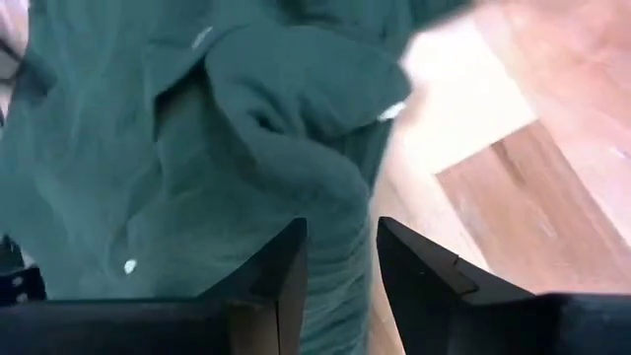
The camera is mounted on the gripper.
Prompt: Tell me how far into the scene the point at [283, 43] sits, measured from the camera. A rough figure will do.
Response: 6 in

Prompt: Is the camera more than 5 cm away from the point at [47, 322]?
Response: No

